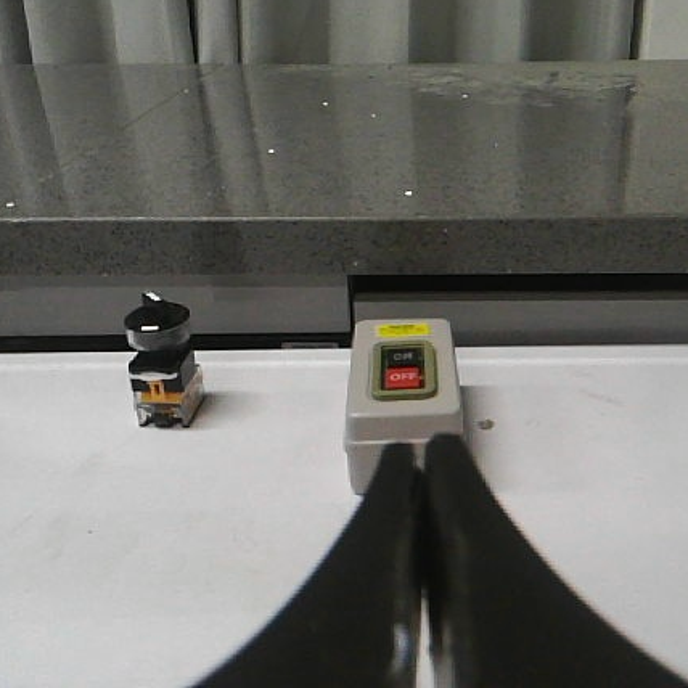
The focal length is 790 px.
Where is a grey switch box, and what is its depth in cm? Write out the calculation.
Pixel: (405, 386)
Edge pixels: (348, 406), (460, 406)
Size in pixels = 460 − 348 = 112 px
True size ≈ 5.7 cm
Distance = focal length × true size / size in pixels = 790 × 5.7 / 112 = 40.2 cm
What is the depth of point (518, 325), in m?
0.558
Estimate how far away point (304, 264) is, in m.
0.524
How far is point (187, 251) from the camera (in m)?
0.517
